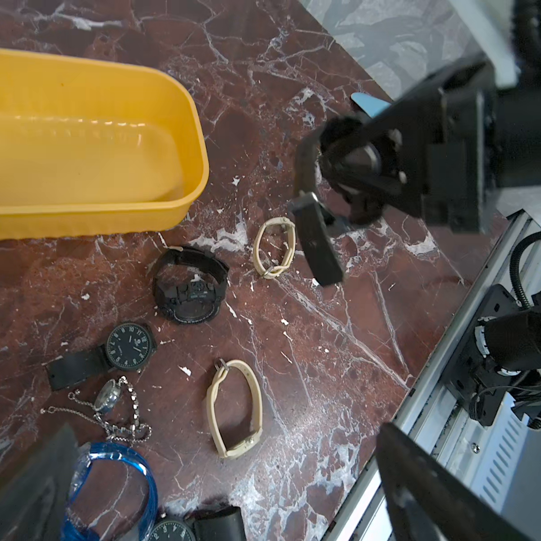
If a hook dragged the translucent blue plastic watch at <93, 451> horizontally until it reached the nearer side edge of the picture, would it move left or right? left
Does moving the cream watch at <228, 453> a short way to the right in the image take it farther from the translucent blue plastic watch at <93, 451>? yes
